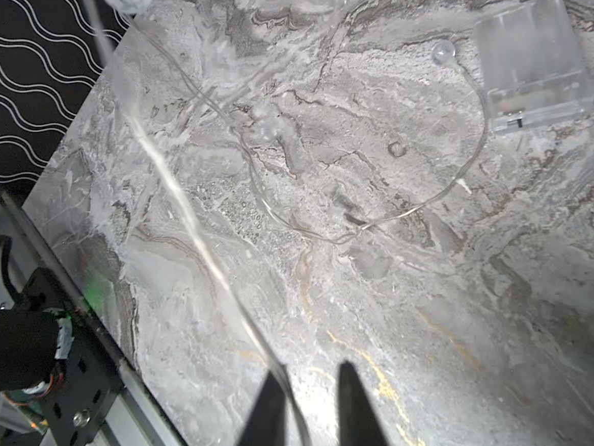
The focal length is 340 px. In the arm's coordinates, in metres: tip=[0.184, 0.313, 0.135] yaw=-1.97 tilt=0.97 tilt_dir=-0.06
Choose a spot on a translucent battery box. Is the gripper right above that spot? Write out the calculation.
Translucent battery box: pixel (540, 91)
Spot straight below the gripper: (417, 372)
Gap right in the image ≈ 0.096 m
Gap up in the image ≈ 0.154 m
Image right, in the arm's axes = (cos(yaw), sin(yaw)) = (cos(-1.97), sin(-1.97)) = (-0.389, -0.921)
Image up, in the arm's axes = (-sin(yaw), cos(yaw)) = (0.921, -0.389)
Move = gap right × image right + gap up × image up = 0.096 × (-0.389, -0.921) + 0.154 × (0.921, -0.389) = (0.104, -0.148) m
New position = tip + move = (0.184, 0.313) + (0.104, -0.148) = (0.288, 0.165) m
Distance to move = √(0.104² + (-0.148)²) = 0.181 m
Lined up (within 0.02 m)? 0.181 ≥ 0.02, so no
